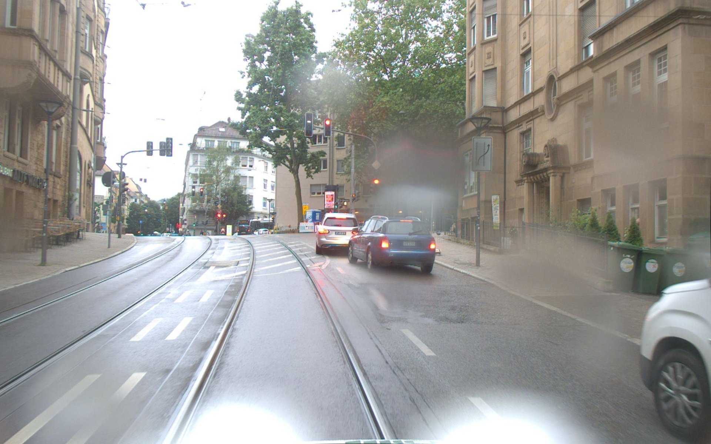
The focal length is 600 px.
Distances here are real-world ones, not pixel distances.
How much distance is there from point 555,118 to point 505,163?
4.96 metres

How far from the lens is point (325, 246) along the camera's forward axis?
2151 centimetres

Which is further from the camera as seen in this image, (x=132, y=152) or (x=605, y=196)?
(x=132, y=152)

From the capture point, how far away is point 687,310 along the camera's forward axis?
447 centimetres

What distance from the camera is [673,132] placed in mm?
14568

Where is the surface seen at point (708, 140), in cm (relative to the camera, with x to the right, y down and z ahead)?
(826, -177, 1423)

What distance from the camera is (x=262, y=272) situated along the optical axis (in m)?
15.1

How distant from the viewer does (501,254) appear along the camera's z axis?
75.7 feet

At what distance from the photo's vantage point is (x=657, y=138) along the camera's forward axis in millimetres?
15146

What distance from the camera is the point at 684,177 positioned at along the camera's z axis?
14065 millimetres

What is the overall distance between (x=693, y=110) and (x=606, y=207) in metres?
4.01

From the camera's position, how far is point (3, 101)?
63.3 feet

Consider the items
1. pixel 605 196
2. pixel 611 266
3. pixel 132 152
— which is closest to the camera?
pixel 611 266

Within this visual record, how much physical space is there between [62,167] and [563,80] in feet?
72.8

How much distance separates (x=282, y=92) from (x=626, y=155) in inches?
1873

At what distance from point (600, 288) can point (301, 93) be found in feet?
177

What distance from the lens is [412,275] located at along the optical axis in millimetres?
15392

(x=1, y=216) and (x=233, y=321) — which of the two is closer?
(x=233, y=321)

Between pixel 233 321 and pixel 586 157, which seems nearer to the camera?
pixel 233 321

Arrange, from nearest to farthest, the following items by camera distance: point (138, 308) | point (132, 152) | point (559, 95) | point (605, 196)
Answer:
point (138, 308), point (605, 196), point (559, 95), point (132, 152)

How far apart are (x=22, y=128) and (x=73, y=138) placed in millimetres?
6113

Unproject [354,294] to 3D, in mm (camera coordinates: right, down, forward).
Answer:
(-127, 1363, 11197)

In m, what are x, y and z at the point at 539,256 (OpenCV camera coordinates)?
(5.60, 1.15, 18.76)
